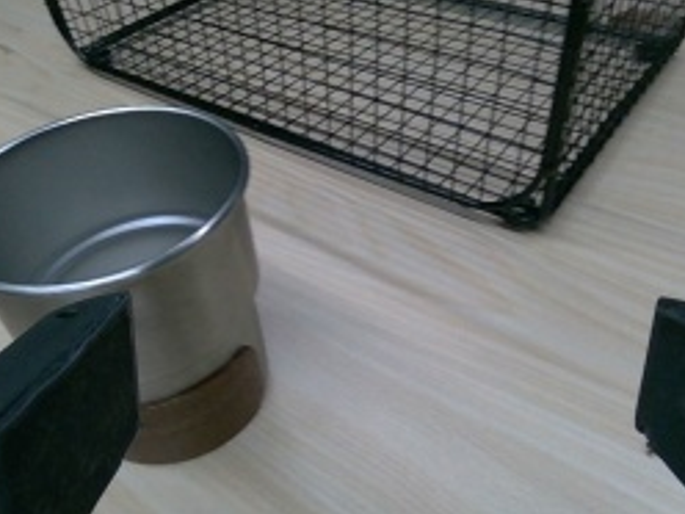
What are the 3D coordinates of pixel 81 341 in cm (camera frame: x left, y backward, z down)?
(3.3, -7.4, 1.1)

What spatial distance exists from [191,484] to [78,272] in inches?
3.07

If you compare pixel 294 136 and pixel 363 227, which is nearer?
pixel 363 227

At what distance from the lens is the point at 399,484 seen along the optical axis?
7.05 inches

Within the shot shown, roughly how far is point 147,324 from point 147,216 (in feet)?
0.23

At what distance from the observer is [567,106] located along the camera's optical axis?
0.699 ft

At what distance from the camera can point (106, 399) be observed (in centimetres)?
8.0

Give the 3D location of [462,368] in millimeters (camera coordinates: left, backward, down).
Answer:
(-42, -209, 39)

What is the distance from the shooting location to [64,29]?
0.39 m

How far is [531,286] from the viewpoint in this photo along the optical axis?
0.24 m

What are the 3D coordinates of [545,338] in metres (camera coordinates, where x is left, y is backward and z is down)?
(-0.073, -0.217, 0.029)

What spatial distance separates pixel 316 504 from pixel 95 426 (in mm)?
114

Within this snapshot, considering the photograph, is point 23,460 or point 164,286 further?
point 164,286

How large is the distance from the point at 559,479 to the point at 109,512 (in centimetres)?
13.5

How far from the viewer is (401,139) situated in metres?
0.31

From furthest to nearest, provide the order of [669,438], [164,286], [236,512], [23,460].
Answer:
[236,512] > [164,286] > [669,438] > [23,460]

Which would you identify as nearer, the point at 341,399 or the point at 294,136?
the point at 341,399

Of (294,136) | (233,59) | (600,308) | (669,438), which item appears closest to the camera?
(669,438)

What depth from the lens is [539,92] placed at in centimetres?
33.8

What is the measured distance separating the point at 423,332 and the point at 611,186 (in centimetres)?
12.5

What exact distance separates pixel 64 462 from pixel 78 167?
0.459 feet

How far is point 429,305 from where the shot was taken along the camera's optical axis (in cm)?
23.1

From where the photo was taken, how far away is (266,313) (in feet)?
0.76
